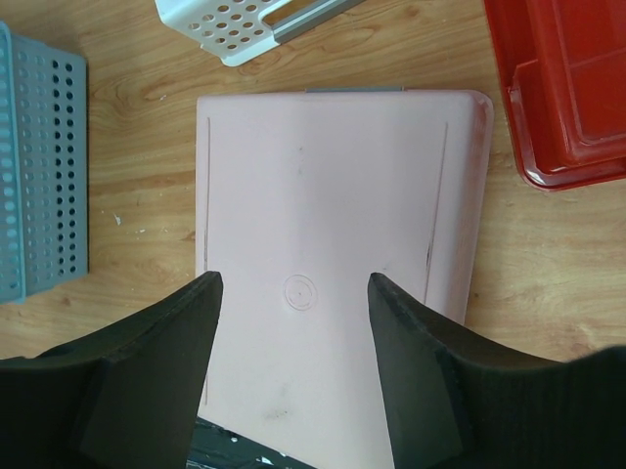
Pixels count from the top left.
Input: Compared with the jaws, is the upturned pink basket located at (x=333, y=195) on the left or the right?
Output: Right
Input: Quick one: lateral offset from the jaws to the red bin located at (x=572, y=88) (mm)?
Output: Right: 135 mm
Input: Robot, how far forward along the tool axis is the red bin located at (x=572, y=88) from your fingertips (mm)?
Output: ~92 mm
Input: How far is the upturned pink basket located at (x=333, y=195) in front of your fingers, counting only the gripper's forward direction (mm)?
Output: ~92 mm
